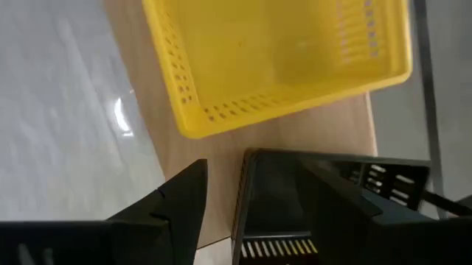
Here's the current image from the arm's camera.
Measured at the fingertips, my distance to the yellow basket @ (264, 58) is 14.3 cm.
